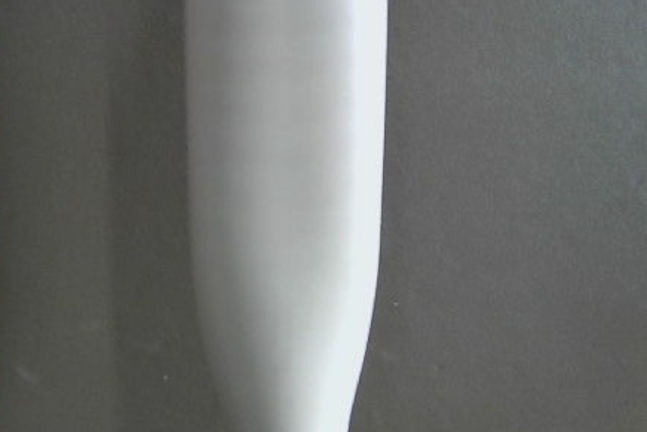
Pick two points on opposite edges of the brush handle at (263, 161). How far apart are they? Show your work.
True span ≈ 3.8 cm
Endpoints: (190, 161), (380, 161)
Span in the image = 380 - 190 = 190 px
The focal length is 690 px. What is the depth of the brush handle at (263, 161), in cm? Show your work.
Distance from the camera = focal length × true span / span in the image = 690 × 3.8 / 190 = 13.8 cm
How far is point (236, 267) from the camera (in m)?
0.129
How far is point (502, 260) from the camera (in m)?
0.235
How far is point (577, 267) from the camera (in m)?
0.234
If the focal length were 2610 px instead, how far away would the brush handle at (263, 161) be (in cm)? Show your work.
Distance from the camera = focal length × true span / span in the image = 2610 × 3.8 / 190 = 52.2 cm
